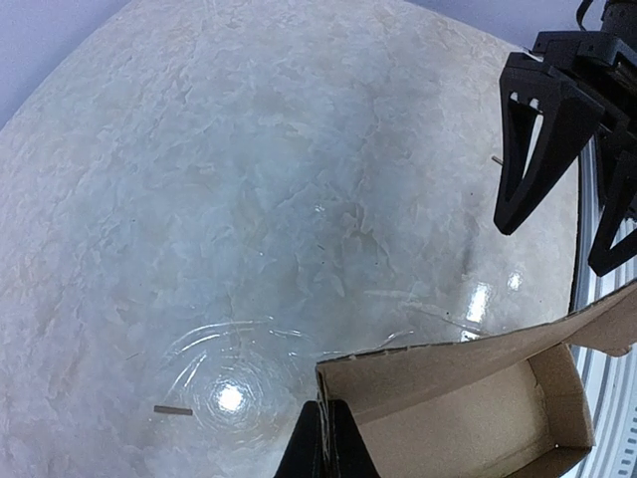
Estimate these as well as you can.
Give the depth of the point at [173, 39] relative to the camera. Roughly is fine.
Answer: 38 cm
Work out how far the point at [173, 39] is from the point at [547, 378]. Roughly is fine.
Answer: 55 cm
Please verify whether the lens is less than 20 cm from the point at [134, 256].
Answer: no
